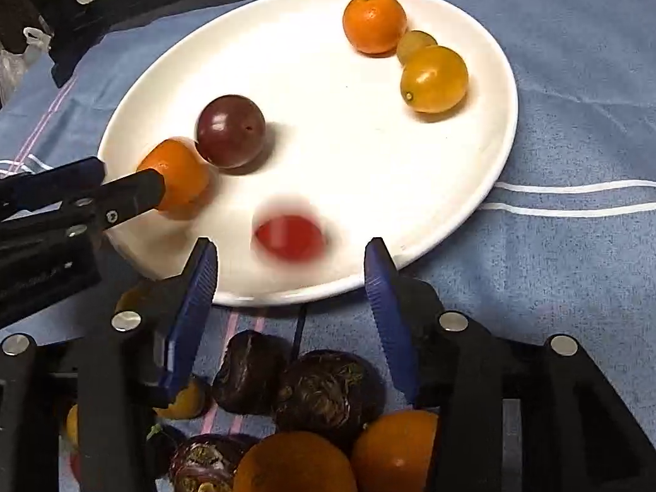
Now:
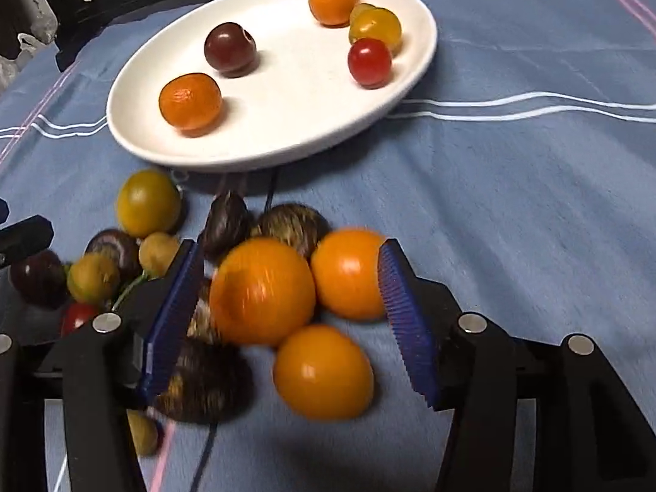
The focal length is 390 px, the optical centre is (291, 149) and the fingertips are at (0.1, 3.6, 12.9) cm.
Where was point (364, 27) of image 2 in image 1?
[422, 77]
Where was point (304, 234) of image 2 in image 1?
[346, 408]
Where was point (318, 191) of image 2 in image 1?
[362, 319]
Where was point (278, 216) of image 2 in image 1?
[314, 379]
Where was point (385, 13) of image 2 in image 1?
[446, 55]
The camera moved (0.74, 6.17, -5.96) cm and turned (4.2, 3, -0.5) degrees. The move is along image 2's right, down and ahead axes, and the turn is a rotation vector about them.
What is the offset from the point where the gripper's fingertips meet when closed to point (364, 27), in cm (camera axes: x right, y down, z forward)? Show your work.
In image 1: (422, 77)
Lens distortion: small
Corrected for the turn = (422, 77) rotated by (-4.2, -3, 0.5) degrees = (399, 108)
Disparity in y = 108 - 27 = 81 px
Pixels from centre = 108 - 149 = -41 px
Depth = (focal length * move down - pixels from centre * move ahead) / disparity = (390 * 6.17 - (-41) * (-5.96)) / 81 = (2406.3 - 244.36) / 81 = 2161.94 / 81 = 26.7 cm
Right of the camera ~ 5.3 cm
Down from the camera ~ -8.8 cm
From the fingertips = (right, down, depth) - fingertips = (5.3, -8.8, 26.7) - (0.1, 3.6, 12.9) = (5.2, -12.4, 13.8) cm
Between the fingers? no
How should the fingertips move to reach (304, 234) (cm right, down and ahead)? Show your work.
In image 1: (346, 408)
Lens distortion: too large to triangulate
Depth by eye ~ 16.9 cm
Right of the camera = (x - centre x) * depth / focal length = (304 - 291) * 16.9 / 390 = 0.6 cm
Down from the camera = (y - centre y) * depth / focal length = (234 - 149) * 16.9 / 390 = 3.7 cm
From the fingertips = (right, down, depth) - fingertips = (0.6, 3.7, 16.9) - (0.1, 3.6, 12.9) = (0.5, 0.1, 4.0) cm
Between the fingers? no
